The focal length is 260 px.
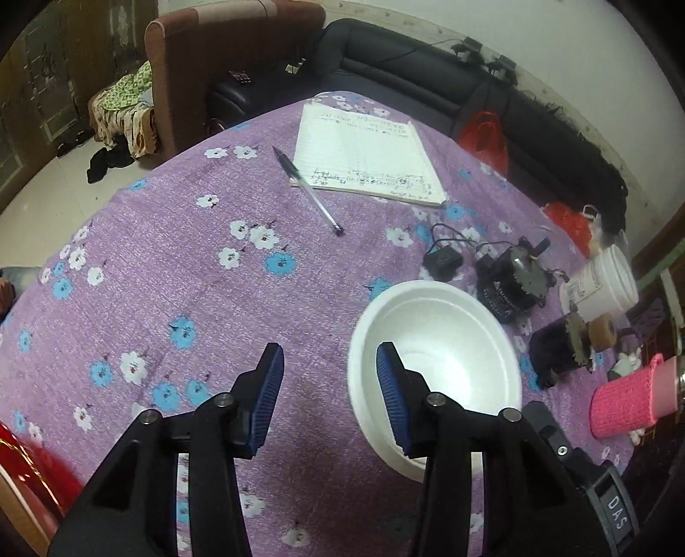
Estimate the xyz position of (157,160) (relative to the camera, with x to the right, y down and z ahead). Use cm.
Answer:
(-96.8, -67.6, 114.4)

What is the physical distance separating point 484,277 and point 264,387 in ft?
0.724

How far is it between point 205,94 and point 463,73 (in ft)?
3.699

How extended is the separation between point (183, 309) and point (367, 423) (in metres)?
0.146

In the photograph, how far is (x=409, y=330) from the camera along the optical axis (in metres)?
0.174

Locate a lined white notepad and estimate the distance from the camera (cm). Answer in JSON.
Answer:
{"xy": [368, 154], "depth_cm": 29.4}

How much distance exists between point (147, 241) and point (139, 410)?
0.456 ft

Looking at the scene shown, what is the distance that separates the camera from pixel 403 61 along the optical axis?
830mm

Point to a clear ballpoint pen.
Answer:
(306, 189)

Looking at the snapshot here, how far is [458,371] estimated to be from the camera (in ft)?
0.573

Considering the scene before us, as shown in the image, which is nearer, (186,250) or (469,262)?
(186,250)

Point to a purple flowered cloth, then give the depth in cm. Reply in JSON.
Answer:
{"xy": [171, 266], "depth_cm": 18.4}

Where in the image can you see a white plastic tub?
[604,283]

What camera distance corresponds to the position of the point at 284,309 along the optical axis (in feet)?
0.616

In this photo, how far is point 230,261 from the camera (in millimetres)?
198

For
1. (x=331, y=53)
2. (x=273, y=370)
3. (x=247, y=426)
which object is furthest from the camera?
(x=331, y=53)

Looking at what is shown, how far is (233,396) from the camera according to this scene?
0.264 feet

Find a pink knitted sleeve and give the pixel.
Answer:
[625,403]

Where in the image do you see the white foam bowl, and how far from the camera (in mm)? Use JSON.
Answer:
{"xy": [435, 377], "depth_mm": 177}

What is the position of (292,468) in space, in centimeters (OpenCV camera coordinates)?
(-2.3, 11.8, 13.5)

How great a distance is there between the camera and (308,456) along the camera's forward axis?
141mm

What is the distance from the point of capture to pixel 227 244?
0.204m

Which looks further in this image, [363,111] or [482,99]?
[482,99]
